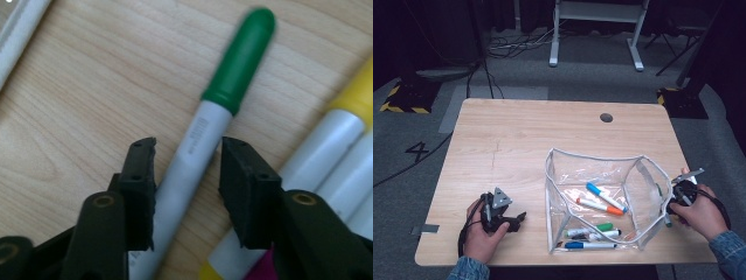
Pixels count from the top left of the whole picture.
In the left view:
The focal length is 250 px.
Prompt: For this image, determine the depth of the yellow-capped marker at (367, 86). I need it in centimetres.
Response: It's about 10.6 centimetres away.

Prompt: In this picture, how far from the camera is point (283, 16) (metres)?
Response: Somewhere near 0.122 metres.

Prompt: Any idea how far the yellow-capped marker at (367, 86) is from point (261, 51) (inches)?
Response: 1.7 inches

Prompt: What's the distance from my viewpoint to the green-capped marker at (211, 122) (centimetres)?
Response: Close to 10.4 centimetres.

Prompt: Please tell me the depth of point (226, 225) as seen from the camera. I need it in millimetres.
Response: I'd say 113 millimetres.

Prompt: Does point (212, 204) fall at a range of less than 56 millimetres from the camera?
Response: No

